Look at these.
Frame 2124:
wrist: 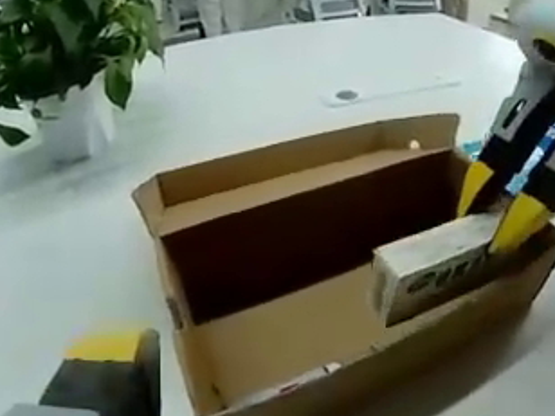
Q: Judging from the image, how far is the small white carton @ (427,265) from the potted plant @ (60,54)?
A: 50.5 cm
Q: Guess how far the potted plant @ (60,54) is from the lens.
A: 42.8 cm
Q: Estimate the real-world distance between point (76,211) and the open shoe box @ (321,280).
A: 35.2 cm
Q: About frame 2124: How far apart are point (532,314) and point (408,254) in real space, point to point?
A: 17.9 cm
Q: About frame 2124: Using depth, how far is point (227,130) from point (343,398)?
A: 46.0 cm
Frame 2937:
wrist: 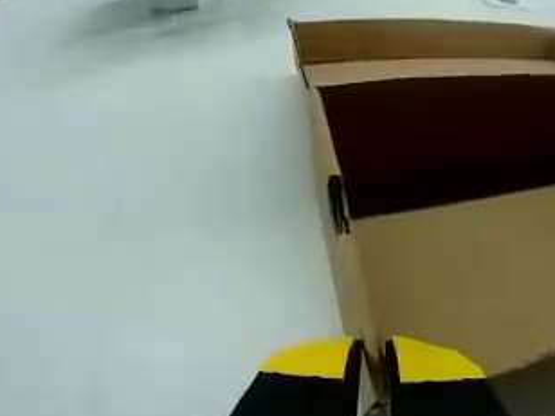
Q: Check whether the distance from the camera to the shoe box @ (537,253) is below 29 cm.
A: Yes
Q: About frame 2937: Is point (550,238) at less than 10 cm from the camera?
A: No
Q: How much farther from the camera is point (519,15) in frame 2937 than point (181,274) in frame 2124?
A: 9.6 cm
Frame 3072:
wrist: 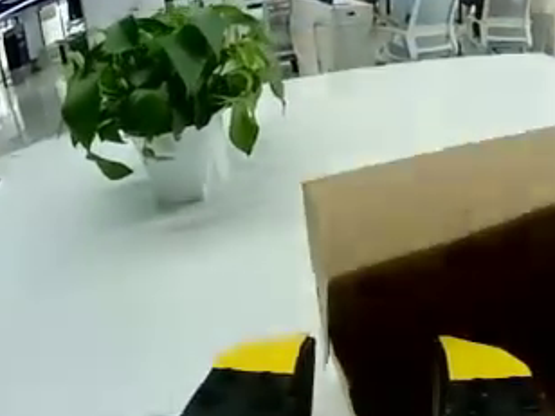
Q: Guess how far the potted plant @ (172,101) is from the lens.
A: 46.2 cm
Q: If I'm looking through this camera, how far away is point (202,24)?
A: 43.3 cm
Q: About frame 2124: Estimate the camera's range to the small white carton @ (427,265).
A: 20.9 cm
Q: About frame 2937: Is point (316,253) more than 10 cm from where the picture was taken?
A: Yes
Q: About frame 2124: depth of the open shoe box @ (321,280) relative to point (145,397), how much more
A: 27.0 cm
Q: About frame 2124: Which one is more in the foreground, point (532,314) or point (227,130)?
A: Point (532,314)
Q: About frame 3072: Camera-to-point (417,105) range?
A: 77.7 cm
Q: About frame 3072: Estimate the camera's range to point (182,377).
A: 34.5 cm
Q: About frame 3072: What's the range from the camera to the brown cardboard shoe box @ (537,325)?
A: 28.6 cm
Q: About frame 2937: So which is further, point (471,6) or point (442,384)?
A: Point (471,6)
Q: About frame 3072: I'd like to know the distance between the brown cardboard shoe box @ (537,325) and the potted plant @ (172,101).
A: 48.4 cm
